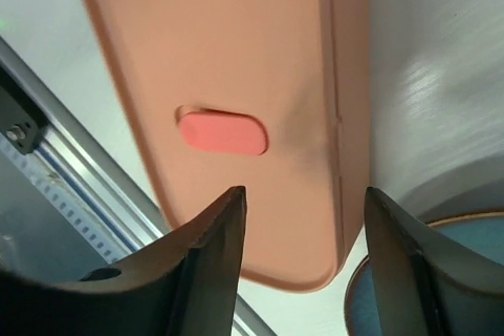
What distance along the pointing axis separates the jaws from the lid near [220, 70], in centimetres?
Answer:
Approximately 4.1 centimetres
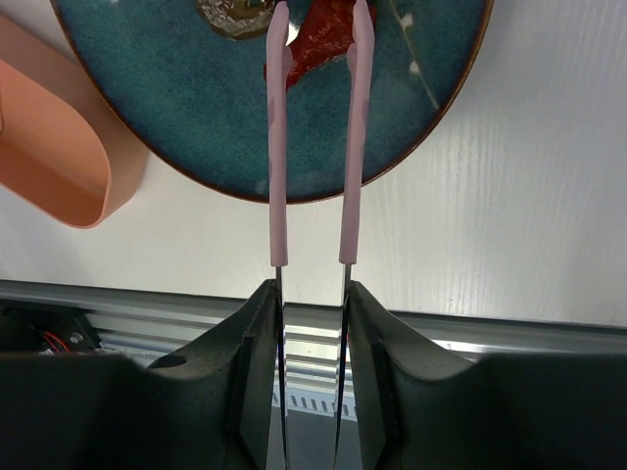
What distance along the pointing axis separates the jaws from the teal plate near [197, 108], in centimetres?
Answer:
Approximately 12.2 centimetres
